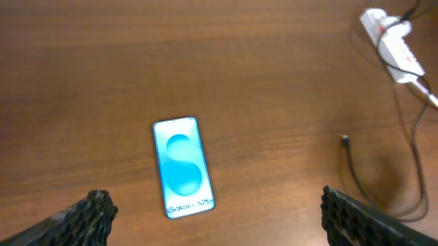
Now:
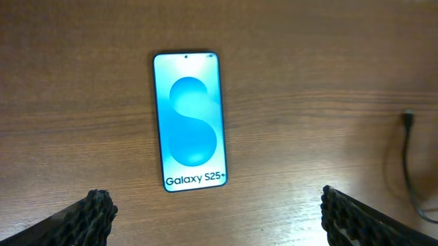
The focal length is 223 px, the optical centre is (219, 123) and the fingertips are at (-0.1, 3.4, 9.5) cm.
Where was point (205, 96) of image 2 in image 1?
[190, 145]
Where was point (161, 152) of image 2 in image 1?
[162, 187]
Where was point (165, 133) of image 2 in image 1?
[164, 174]
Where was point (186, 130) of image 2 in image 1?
[179, 169]
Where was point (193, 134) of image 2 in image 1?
[185, 172]
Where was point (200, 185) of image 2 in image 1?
[194, 210]
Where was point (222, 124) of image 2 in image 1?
[205, 163]
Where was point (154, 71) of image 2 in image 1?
[154, 133]
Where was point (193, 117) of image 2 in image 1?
[183, 160]
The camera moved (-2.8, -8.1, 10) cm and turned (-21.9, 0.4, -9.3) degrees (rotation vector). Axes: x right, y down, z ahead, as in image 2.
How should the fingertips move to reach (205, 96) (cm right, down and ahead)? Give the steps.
Same point in image 1: (190, 145)
Lens distortion: small
With the camera's turn undone = (190, 145) rotated by (21.9, -0.4, 9.3) degrees = (191, 53)
Shift in y = 53 - 96 = -43 px
Pixels from centre = 53 - 123 = -70 px
Depth = (focal length * move down - pixels from centre * move ahead) / shift = (223 * (-8.1) - (-70) * 10) / (-43) = (-1806.3 - (-700)) / (-43) = -1106.3 / (-43) = 25.7 cm
Right of the camera = (x - centre x) * depth / focal length = (205 - 219) * 25.7 / 223 = -1.6 cm
Down from the camera = (y - centre y) * depth / focal length = (96 - 123) * 25.7 / 223 = -3.1 cm
From the fingertips = (right, down, depth) - fingertips = (-1.6, -3.1, 25.7) - (-0.1, 3.4, 9.5) = (-1.5, -6.5, 16.2) cm
Would the fingertips close on that exact spot? no
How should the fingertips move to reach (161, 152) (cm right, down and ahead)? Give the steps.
Same point in image 1: (162, 187)
Lens distortion: small
With the camera's turn undone = (162, 187) rotated by (21.9, -0.4, 9.3) degrees = (159, 91)
Shift in y = 91 - 152 = -61 px
Pixels from centre = 91 - 123 = -32 px
Depth = (focal length * move down - pixels from centre * move ahead) / shift = (223 * (-8.1) - (-32) * 10) / (-61) = (-1806.3 - (-320)) / (-61) = -1486.3 / (-61) = 24.4 cm
Right of the camera = (x - centre x) * depth / focal length = (161 - 219) * 24.4 / 223 = -6.3 cm
Down from the camera = (y - centre y) * depth / focal length = (152 - 123) * 24.4 / 223 = 3.2 cm
From the fingertips = (right, down, depth) - fingertips = (-6.3, 3.2, 24.4) - (-0.1, 3.4, 9.5) = (-6.2, -0.2, 14.9) cm
Would the fingertips close on that exact spot? no
